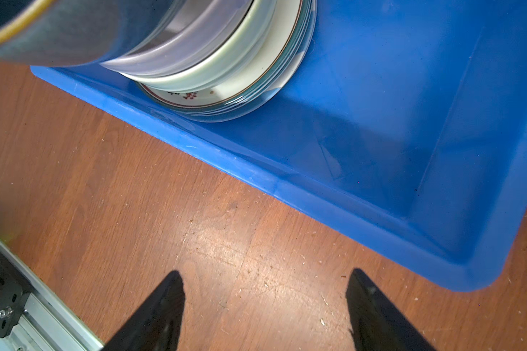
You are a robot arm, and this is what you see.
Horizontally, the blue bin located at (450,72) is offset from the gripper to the right.
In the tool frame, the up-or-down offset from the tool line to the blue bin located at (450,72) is 4.8 cm up.
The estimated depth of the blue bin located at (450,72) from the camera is 20.1 cm.
